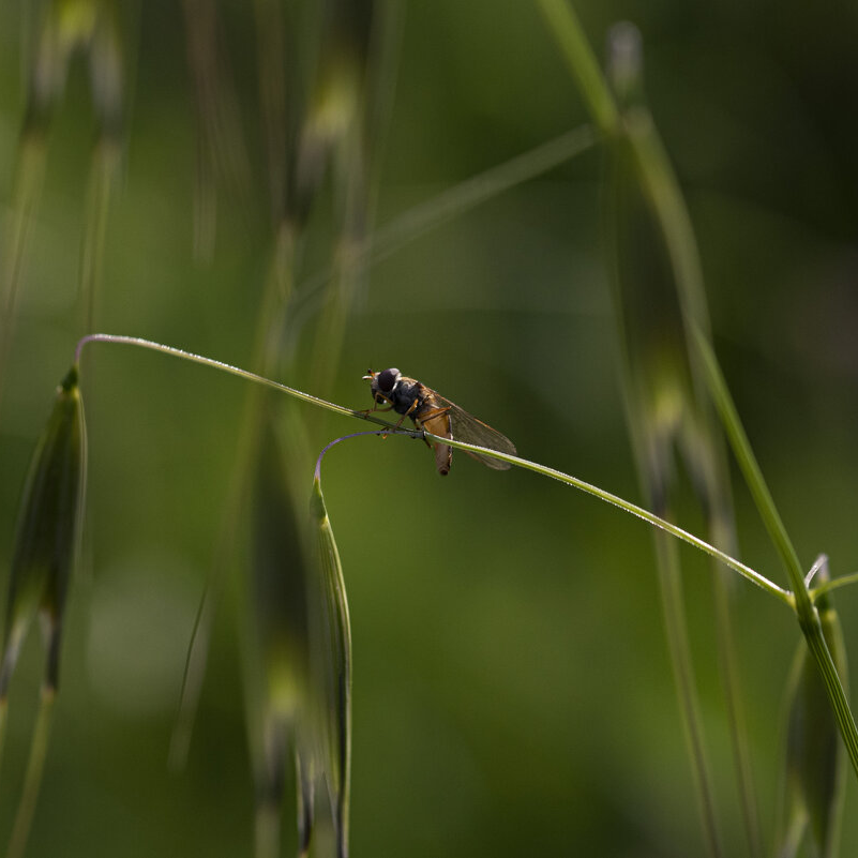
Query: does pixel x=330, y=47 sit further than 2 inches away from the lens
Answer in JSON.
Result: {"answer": true}
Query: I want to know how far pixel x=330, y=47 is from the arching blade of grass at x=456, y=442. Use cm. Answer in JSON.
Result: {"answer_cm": 3.2}
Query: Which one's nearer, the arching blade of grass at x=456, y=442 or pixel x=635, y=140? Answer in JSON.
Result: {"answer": "arching blade of grass at x=456, y=442"}
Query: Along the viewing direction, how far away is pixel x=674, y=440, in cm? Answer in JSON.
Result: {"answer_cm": 8.7}
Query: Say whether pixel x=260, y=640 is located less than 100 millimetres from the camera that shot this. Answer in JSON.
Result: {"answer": true}
